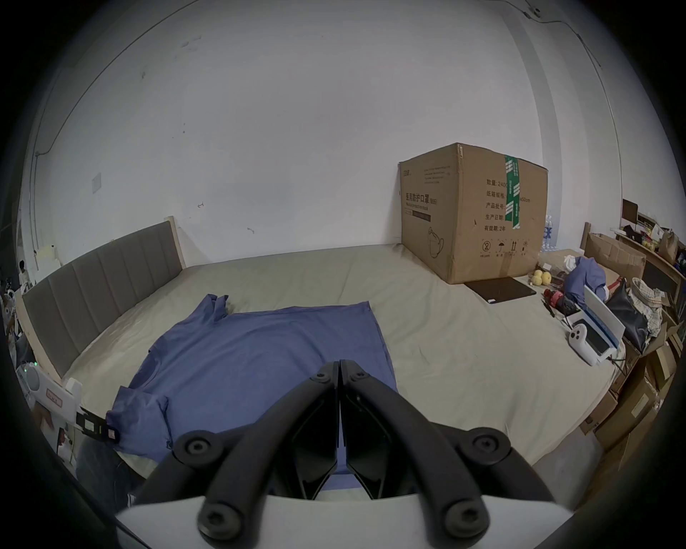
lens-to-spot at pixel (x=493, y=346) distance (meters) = 0.37
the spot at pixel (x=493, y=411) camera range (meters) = 0.23
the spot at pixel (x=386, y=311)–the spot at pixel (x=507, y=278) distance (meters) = 0.58
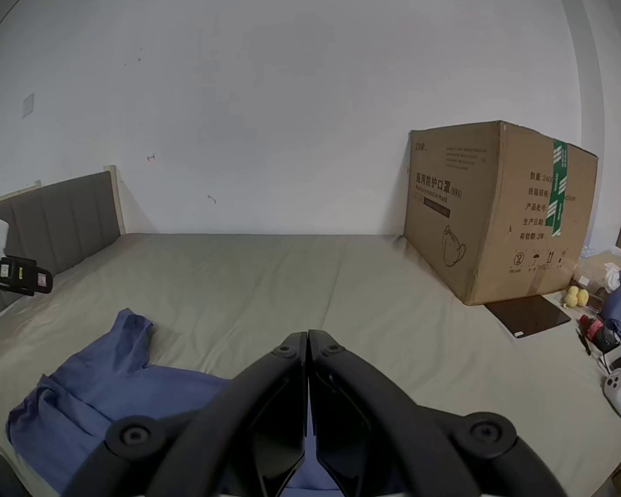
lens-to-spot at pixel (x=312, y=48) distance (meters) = 0.81
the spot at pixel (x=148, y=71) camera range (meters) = 0.83
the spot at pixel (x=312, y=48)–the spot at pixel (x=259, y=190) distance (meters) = 0.68
